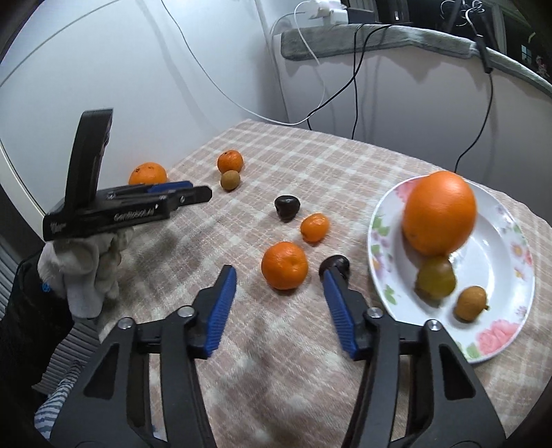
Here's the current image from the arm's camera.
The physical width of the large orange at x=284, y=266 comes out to 4 centimeters.
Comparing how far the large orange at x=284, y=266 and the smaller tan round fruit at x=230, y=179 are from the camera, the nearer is the large orange.
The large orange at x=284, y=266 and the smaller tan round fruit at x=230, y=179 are 16 centimeters apart.
